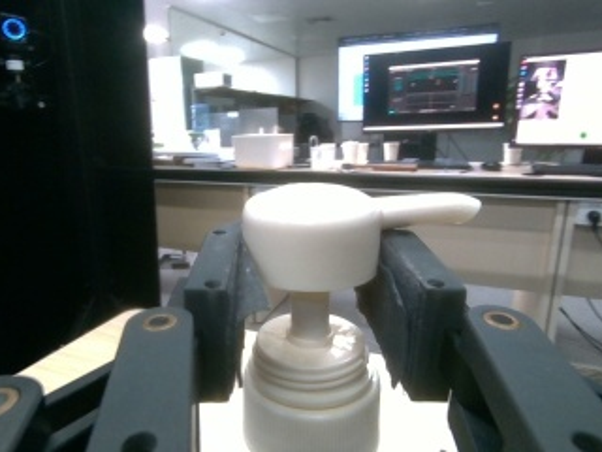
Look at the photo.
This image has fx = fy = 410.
When the point at (388, 191) and the point at (187, 149) are compared by distance to the camera, the closer is the point at (388, 191).
The vector from the point at (401, 432) to the point at (480, 127) has a length of 1.7 metres.
The distance of the point at (17, 108) from the point at (187, 149) is about 1.0 metres.
The distance from the camera to the point at (601, 149) minus the distance to the point at (401, 432) comes out to 1.3 metres.
Between the point at (17, 108) and the point at (123, 307), the one lying at greater depth is the point at (123, 307).
Taking depth into account, the point at (123, 307) and the point at (388, 191) are 1.1 metres apart.
The z-distance from the camera to the point at (480, 127) is 1.9 metres.
